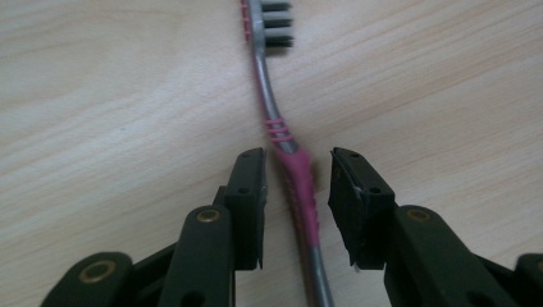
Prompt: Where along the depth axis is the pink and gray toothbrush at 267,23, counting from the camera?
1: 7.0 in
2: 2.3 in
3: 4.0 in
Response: 3: 4.0 in

